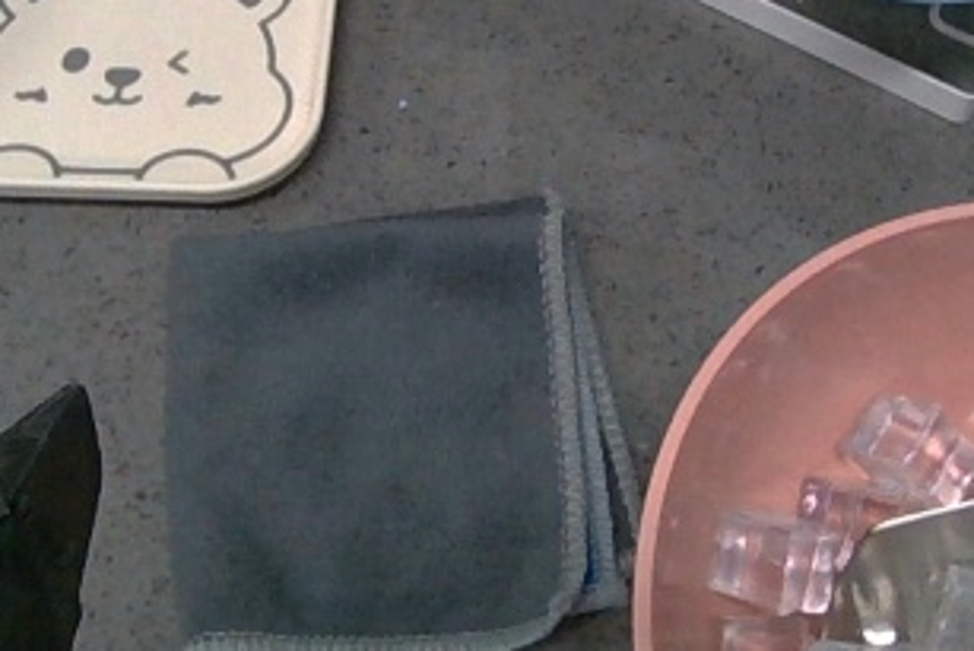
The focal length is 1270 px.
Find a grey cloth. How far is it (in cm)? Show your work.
Pixel: (404, 484)
Edge pixels: (167, 464), (615, 415)
Size in the image = √((615 − 167)² + (464 − 415)²) = 451 px
Actual size ≈ 12.2 cm
Depth = focal length × actual size ÷ size in the image = 1270 × 12.2 ÷ 451 = 34.4 cm
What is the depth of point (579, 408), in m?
0.347
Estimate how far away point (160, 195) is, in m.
0.389
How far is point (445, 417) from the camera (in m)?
0.347
